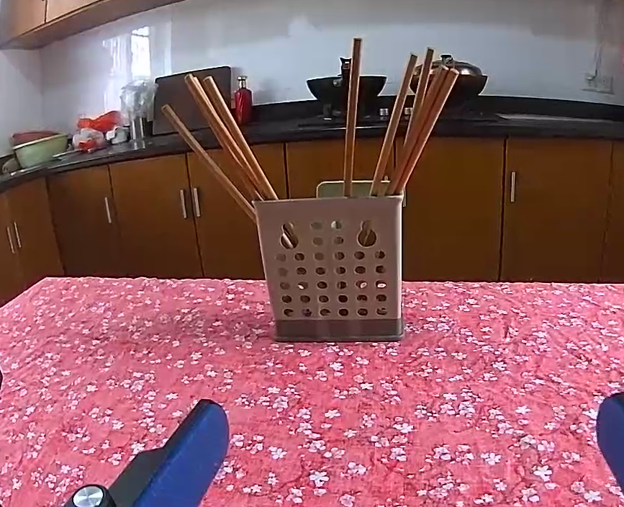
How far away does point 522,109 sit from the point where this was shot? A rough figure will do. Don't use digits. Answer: one hundred seventy-six centimetres
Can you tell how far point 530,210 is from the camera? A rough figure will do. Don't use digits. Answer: one hundred thirty-nine centimetres
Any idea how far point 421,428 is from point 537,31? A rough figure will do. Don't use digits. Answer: one hundred ninety-eight centimetres
